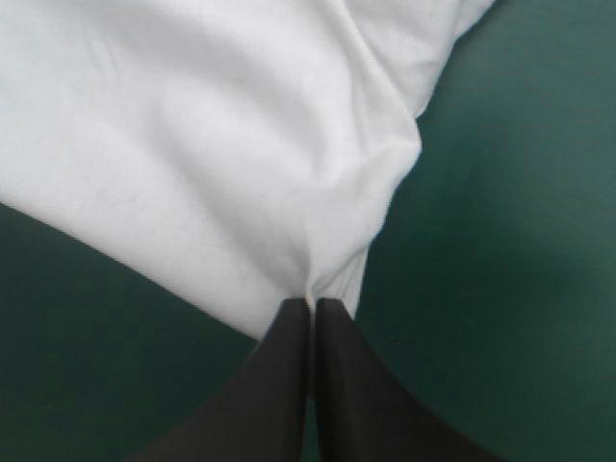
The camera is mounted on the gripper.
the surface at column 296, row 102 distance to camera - 144 millimeters.
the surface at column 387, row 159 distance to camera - 136 millimeters.
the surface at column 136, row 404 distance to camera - 191 millimeters.
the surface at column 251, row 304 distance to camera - 155 millimeters.
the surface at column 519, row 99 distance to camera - 136 millimeters.
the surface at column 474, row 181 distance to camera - 142 millimeters.
